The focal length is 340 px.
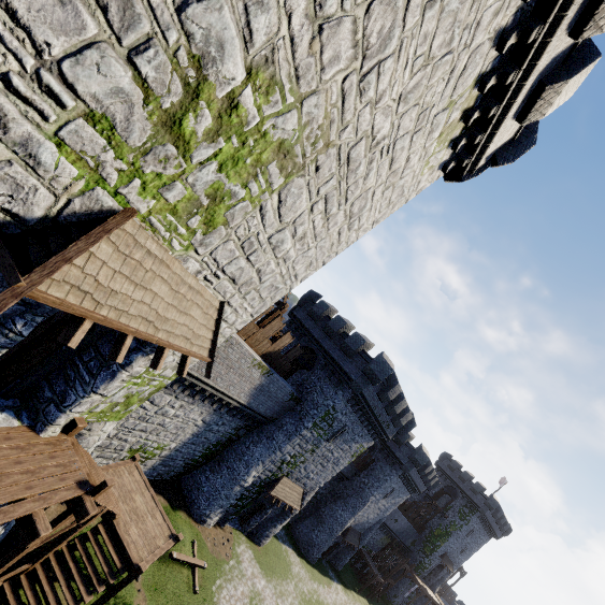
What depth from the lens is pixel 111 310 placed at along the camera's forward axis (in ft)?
16.4

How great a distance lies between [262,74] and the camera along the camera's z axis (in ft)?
14.7

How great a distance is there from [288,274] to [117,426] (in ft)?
38.3

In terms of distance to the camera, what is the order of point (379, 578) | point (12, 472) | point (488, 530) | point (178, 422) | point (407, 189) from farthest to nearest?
point (488, 530)
point (379, 578)
point (178, 422)
point (407, 189)
point (12, 472)

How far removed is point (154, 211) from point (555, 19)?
9.18m

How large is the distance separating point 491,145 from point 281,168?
8.66m

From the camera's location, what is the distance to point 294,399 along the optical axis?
24.7m

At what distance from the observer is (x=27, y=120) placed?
10.5 feet

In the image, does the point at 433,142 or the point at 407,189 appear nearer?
the point at 433,142

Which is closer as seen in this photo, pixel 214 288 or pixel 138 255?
pixel 138 255

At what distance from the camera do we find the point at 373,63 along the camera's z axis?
5642 millimetres

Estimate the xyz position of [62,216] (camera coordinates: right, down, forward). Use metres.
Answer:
(-2.95, -1.05, 4.17)

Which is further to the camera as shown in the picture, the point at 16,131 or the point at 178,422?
the point at 178,422

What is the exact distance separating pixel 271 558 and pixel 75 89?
35166 mm

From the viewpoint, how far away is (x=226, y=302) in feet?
29.2

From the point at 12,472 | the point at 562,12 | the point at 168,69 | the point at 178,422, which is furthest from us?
the point at 178,422

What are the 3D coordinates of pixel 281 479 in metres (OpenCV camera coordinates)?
(-1.68, 13.52, 25.84)

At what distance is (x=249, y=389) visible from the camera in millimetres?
19605

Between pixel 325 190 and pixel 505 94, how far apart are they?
568 centimetres

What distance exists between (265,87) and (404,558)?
66830 mm

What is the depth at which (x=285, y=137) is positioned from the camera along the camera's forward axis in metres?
5.62

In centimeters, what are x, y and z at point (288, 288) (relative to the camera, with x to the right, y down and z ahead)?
(-47, -43, 1103)

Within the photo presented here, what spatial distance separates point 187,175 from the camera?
4933 millimetres
